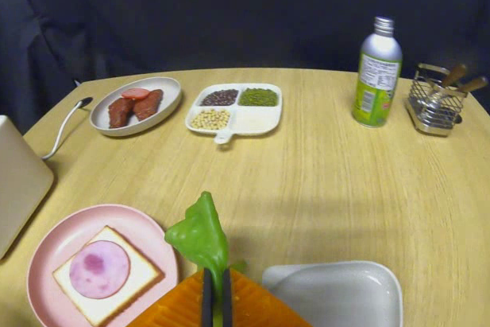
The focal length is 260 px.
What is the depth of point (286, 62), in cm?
61.9
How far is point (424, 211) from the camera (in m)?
0.237
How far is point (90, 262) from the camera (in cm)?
23.8
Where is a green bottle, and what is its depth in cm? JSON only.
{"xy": [379, 51], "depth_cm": 26.1}
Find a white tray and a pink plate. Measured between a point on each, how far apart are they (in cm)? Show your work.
White tray: at (252, 118), depth ~ 40.5 cm
Pink plate: at (128, 220), depth ~ 29.0 cm
Offset in the image plane ~ 22.6 cm
Depth offset = 40.5 - 29.0 = 11.5 cm
Straight-line distance = sqrt(offset in the image plane**2 + depth offset**2) = sqrt(22.6**2 + 11.5**2) = 25.4 cm
